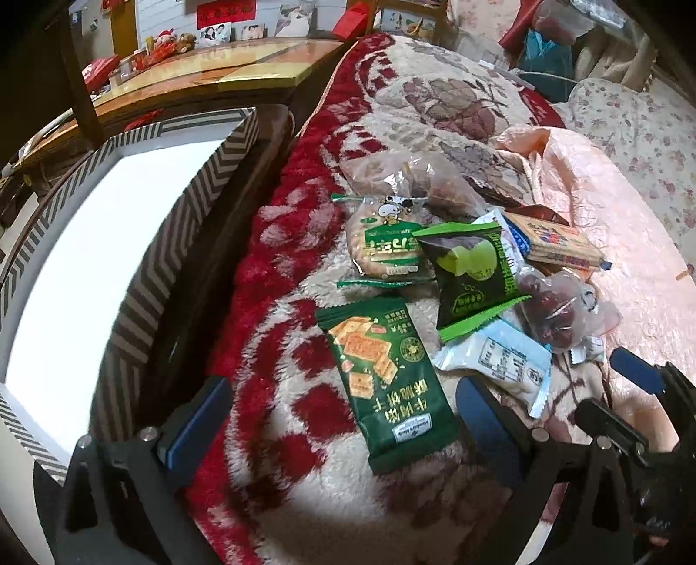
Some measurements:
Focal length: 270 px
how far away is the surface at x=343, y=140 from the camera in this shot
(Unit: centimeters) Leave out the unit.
26.5

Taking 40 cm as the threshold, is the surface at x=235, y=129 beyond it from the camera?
no

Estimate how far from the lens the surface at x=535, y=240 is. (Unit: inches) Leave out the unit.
6.5

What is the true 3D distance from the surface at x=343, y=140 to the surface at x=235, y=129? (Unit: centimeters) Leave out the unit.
13.3

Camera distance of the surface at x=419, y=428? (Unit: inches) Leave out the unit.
4.7

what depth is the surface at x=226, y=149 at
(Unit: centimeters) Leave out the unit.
17.0

